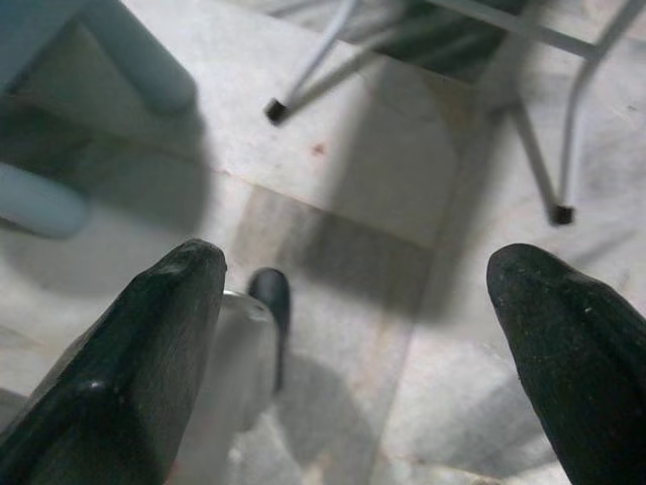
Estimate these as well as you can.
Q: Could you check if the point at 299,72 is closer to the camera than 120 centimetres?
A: Yes.
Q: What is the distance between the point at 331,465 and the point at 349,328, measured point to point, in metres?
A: 0.201 metres.
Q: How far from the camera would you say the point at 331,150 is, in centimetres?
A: 67.8 centimetres.
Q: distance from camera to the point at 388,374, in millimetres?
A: 627 millimetres.
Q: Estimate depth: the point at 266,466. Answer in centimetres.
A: 60.6 centimetres.
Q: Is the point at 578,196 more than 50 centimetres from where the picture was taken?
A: Yes.
